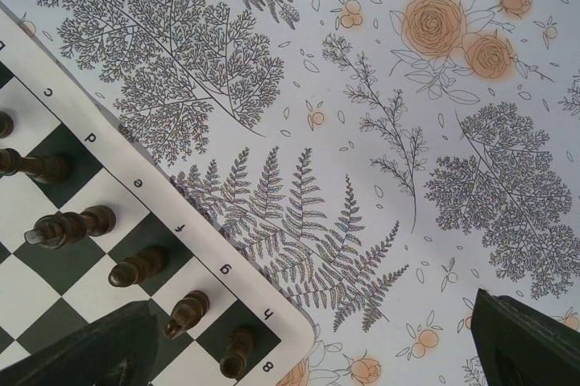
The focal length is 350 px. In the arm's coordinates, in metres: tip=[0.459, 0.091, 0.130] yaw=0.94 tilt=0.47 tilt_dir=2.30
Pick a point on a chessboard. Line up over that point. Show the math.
Chessboard: at (46, 289)
Spot straight below the gripper: (304, 254)
Offset right in the picture ≈ -0.155 m
Offset up in the picture ≈ -0.019 m
Picture right, in the arm's axes = (cos(yaw), sin(yaw)) = (cos(0.94), sin(0.94)) = (0.590, 0.808)
Picture up, in the arm's axes = (-sin(yaw), cos(yaw)) = (-0.808, 0.590)
Move = offset right × picture right + offset up × picture up = -0.155 × (0.590, 0.808) + (-0.019) × (-0.808, 0.590) = (-0.076, -0.136) m
Goal = tip + move = (0.459, 0.091) + (-0.076, -0.136) = (0.383, -0.045) m
Distance to move = √((-0.076)² + (-0.136)²) = 0.156 m
Lined up before moving (within 0.02 m)? 0.156 ≥ 0.02, so no
